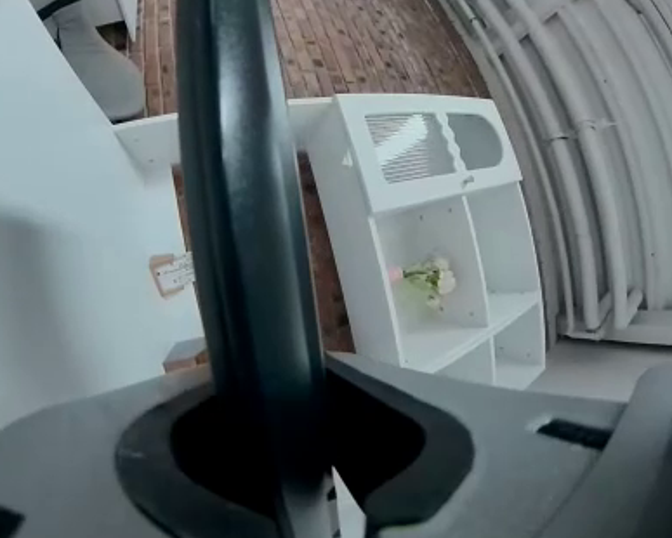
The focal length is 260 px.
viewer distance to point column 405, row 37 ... 103.0 cm
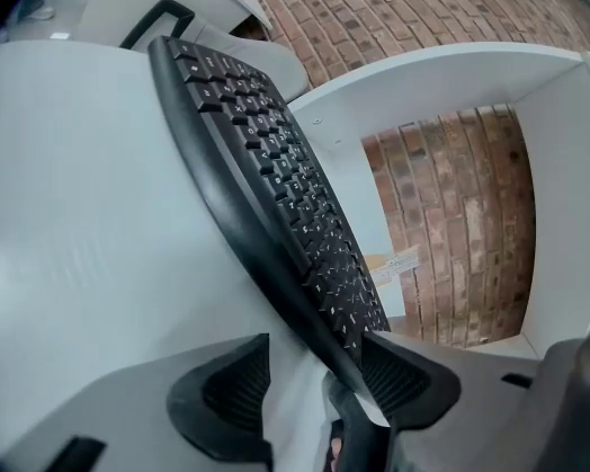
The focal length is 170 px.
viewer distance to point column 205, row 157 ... 8.5 cm
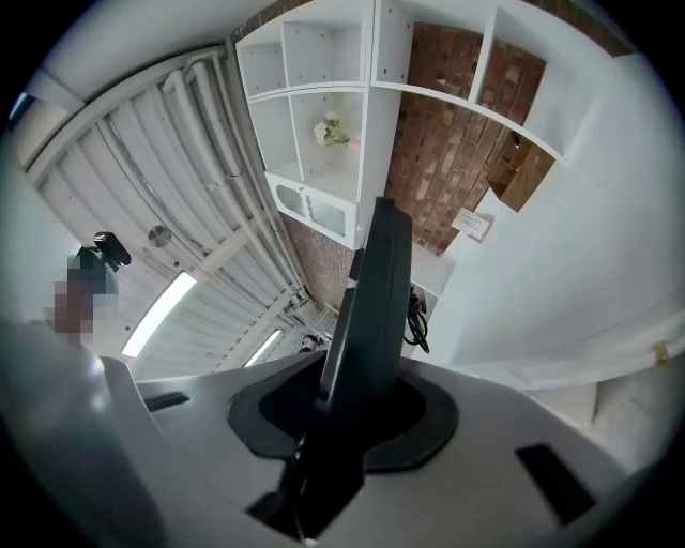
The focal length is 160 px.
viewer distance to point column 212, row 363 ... 235.3 cm
